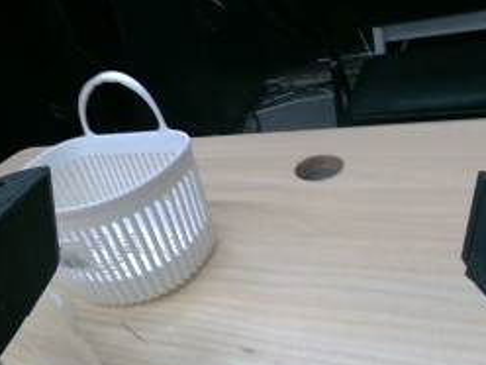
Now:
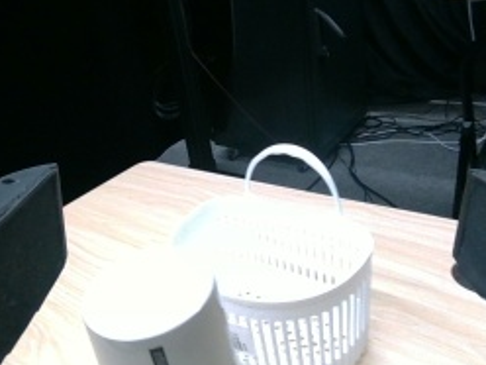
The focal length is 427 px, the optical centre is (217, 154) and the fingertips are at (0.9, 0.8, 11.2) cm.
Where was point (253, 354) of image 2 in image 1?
[96, 268]
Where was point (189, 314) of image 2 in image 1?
out of view
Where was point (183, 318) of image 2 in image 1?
out of view
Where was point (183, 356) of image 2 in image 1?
out of view
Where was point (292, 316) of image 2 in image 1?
[116, 217]
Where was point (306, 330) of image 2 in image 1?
[135, 229]
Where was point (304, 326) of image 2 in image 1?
[132, 225]
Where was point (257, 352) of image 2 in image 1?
[98, 264]
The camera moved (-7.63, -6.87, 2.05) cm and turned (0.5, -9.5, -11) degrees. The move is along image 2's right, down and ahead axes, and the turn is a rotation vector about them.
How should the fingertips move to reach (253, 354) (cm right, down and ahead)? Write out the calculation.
In image 1: (96, 268)
Lens distortion: small
Without the rotation = (96, 268) rotated by (-0.5, 9.5, 11) degrees = (150, 250)
Shift in y = 250 - 354 = -104 px
Pixels from centre = 250 - 154 = 96 px
Depth = (focal length · move down - pixels from centre · move ahead) / shift = (427 · (-6.87) - 96 · 2.05) / (-104) = (-2933.49 - 196.8) / (-104) = -3130.29 / (-104) = 30.1 cm
Right of the camera = (x - centre x) · depth / focal length = (253 - 217) · 30.1 / 427 = 2.5 cm
Down from the camera = (y - centre y) · depth / focal length = (354 - 154) · 30.1 / 427 = 14.1 cm
From the fingertips = (right, down, depth) - fingertips = (2.5, 14.1, 30.1) - (0.9, 0.8, 11.2) = (1.6, 13.3, 18.9) cm
Between the fingers? no
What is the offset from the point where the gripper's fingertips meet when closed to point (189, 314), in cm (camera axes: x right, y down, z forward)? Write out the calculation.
In image 1: out of view, so can't triangulate
Depth ≈ 15.9 cm
Right of the camera = (x - centre x) · depth / focal length = (189 - 217) · 15.9 / 427 = -1.0 cm
Down from the camera = (y - centre y) · depth / focal length = (314 - 154) · 15.9 / 427 = 6.0 cm
From the fingertips = (right, down, depth) - fingertips = (-1.0, 6.0, 15.9) - (0.9, 0.8, 11.2) = (-1.9, 5.2, 4.7) cm
Between the fingers? no
